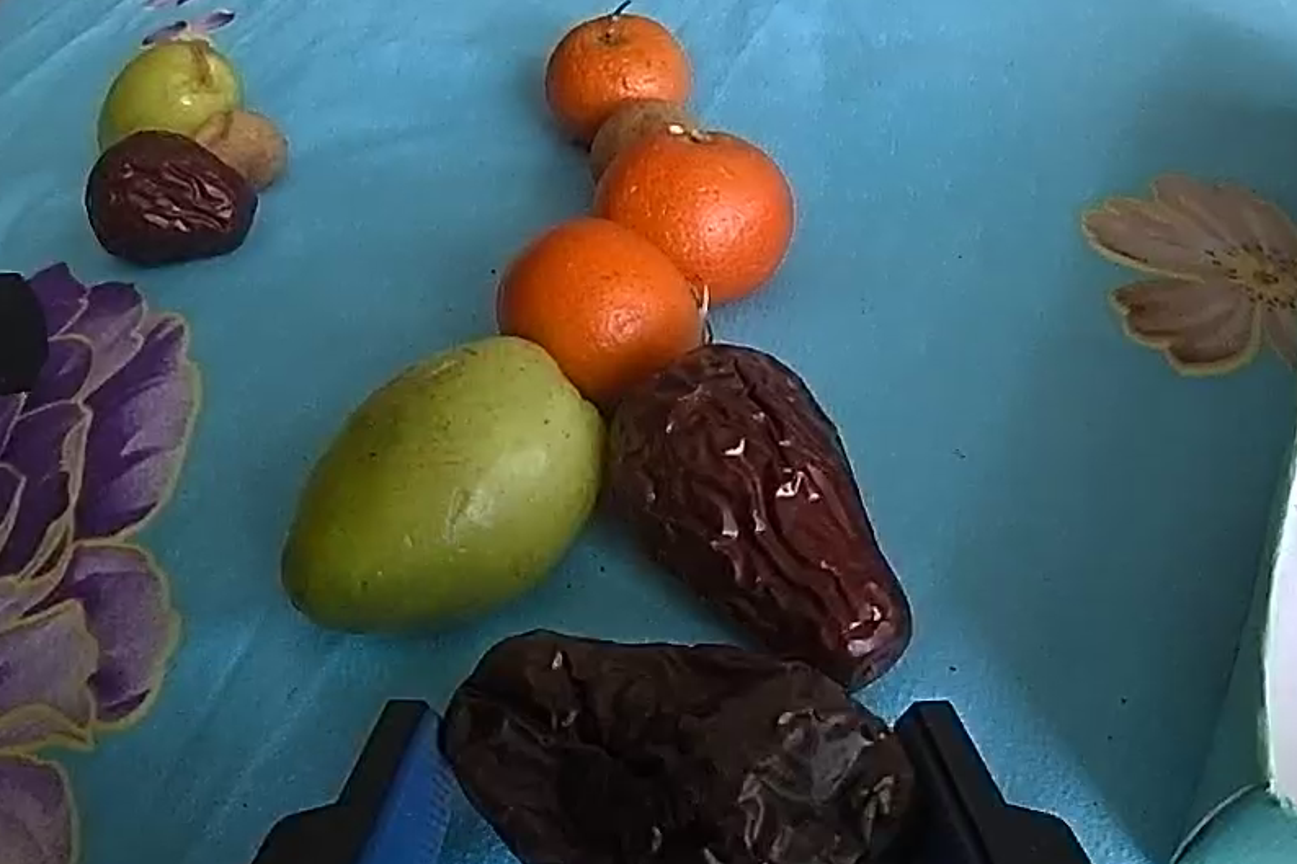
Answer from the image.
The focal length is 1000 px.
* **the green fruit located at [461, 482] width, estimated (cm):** 4
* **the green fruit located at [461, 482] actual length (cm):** 5
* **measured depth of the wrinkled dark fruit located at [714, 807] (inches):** 4
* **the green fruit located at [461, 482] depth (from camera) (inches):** 5
